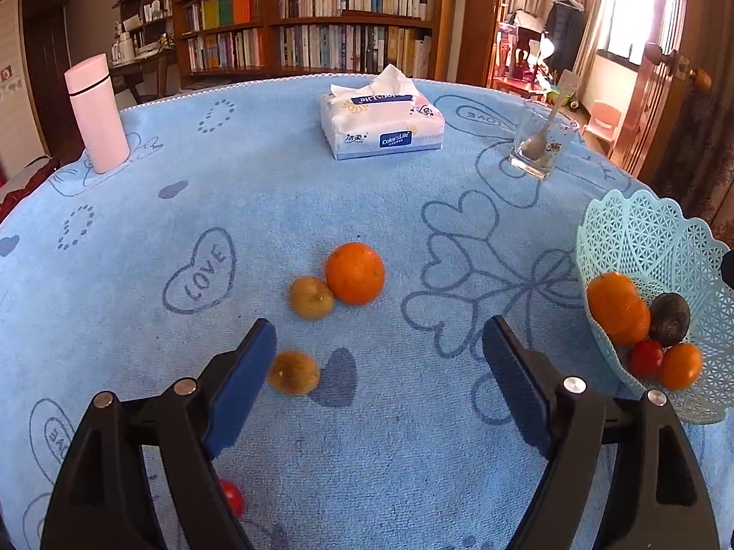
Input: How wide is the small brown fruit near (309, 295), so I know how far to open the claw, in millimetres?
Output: approx. 29mm
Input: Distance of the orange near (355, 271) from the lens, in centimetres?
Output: approx. 19.0cm
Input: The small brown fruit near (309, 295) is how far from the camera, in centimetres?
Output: approx. 18.5cm
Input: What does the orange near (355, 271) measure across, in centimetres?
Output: approx. 3.8cm
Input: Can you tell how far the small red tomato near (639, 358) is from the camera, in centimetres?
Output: approx. 15.4cm
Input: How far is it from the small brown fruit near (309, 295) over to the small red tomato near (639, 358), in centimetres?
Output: approx. 23.1cm
